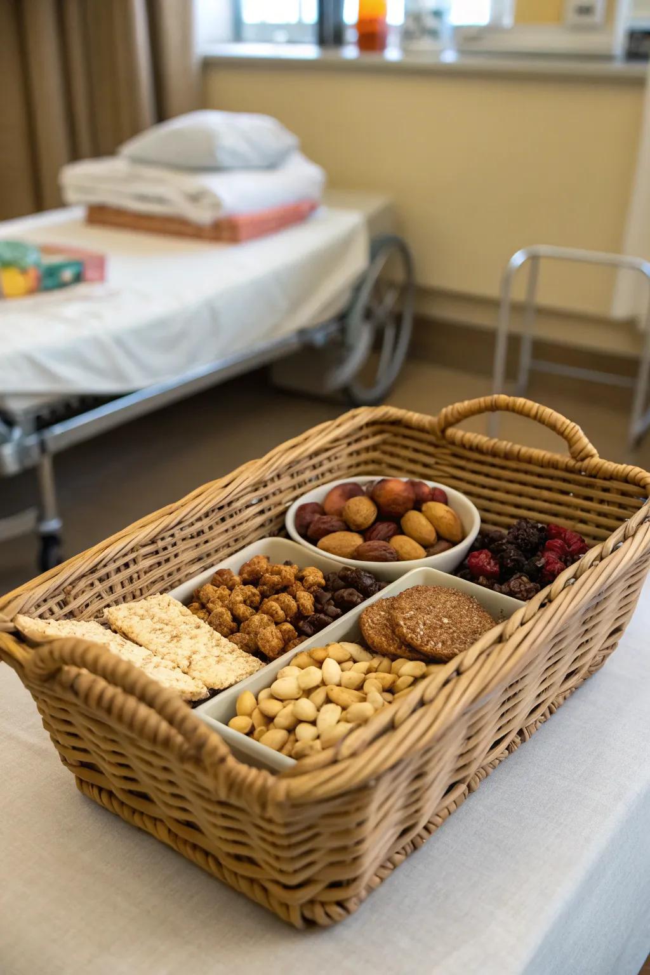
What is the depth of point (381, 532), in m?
1.01
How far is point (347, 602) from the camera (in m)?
0.87
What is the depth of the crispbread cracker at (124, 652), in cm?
74.1
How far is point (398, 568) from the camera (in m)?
0.98
